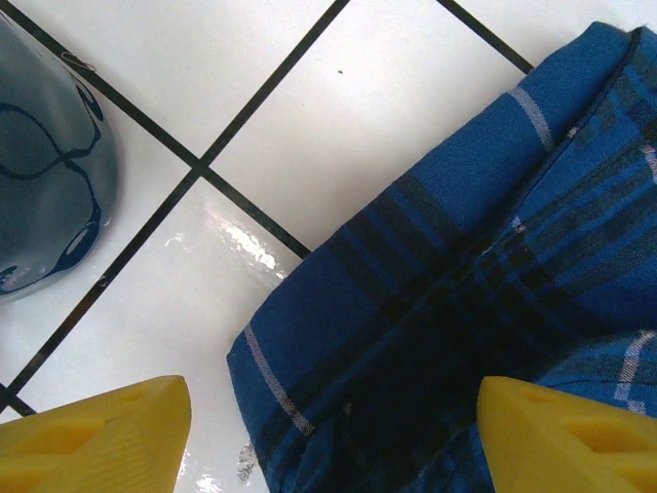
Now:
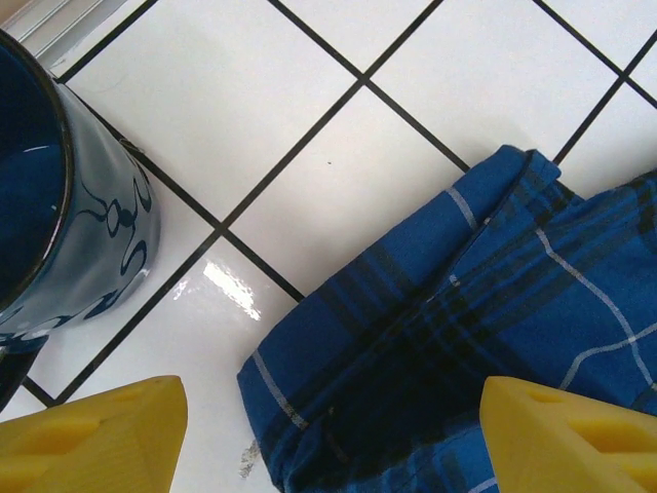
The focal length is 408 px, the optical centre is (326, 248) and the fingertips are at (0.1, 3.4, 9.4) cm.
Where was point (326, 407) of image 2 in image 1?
[340, 404]
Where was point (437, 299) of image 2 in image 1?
[493, 251]
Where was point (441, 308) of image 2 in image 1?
[498, 263]
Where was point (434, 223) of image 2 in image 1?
[490, 141]
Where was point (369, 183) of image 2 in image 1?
[396, 96]
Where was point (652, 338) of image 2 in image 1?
out of view
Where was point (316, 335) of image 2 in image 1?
[326, 304]
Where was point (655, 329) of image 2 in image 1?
out of view
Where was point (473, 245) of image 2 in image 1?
[549, 172]
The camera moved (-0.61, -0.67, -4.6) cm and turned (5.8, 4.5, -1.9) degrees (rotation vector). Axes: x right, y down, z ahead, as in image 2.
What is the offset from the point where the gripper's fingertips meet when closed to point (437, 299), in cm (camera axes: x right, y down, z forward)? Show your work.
Same point in image 1: (493, 251)
Lens distortion: small
Without the rotation = (493, 251) rotated by (-5.8, -4.5, 1.9) degrees = (457, 297)
Disparity in x = 457 - 437 = 20 px
Pixels from centre = 457 - 326 = 131 px
Depth = (focal length * move right - pixels from centre * move ahead) / disparity = (408 * (-0.61) - 131 * (-4.6)) / 20 = (-248.88 - (-602.6)) / 20 = 353.72 / 20 = 17.7 cm
Right of the camera = (x - centre x) * depth / focal length = (437 - 326) * 17.7 / 408 = 4.8 cm
Down from the camera = (y - centre y) * depth / focal length = (299 - 248) * 17.7 / 408 = 2.2 cm
Offset = (right, down, depth) - fingertips = (4.8, 2.2, 17.7) - (0.1, 3.4, 9.4) = (4.7, -1.2, 8.3) cm
If I closed now, would that point be between the fingertips? no
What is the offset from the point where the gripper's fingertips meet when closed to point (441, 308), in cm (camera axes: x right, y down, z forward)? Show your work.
Same point in image 1: (498, 263)
Lens distortion: small
Without the rotation = (498, 263) rotated by (-5.8, -4.5, 1.9) degrees = (462, 309)
Disparity in x = 462 - 441 = 21 px
Pixels from centre = 462 - 326 = 136 px
Depth = (focal length * move right - pixels from centre * move ahead) / disparity = (408 * (-0.61) - 136 * (-4.6)) / 21 = (-248.88 - (-625.6)) / 21 = 376.72 / 21 = 17.9 cm
Right of the camera = (x - centre x) * depth / focal length = (441 - 326) * 17.9 / 408 = 5.0 cm
Down from the camera = (y - centre y) * depth / focal length = (308 - 248) * 17.9 / 408 = 2.6 cm
Offset = (right, down, depth) - fingertips = (5.0, 2.6, 17.9) - (0.1, 3.4, 9.4) = (4.9, -0.8, 8.5) cm
If I closed now, would that point be between the fingertips? no
